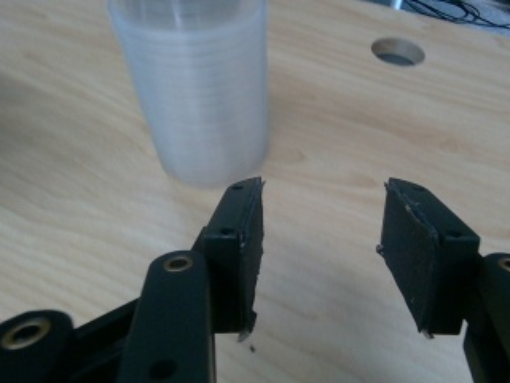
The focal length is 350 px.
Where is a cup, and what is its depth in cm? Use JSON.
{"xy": [192, 42], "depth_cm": 14.3}
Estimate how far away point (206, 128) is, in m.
0.181
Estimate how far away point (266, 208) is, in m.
0.205
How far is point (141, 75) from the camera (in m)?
0.156
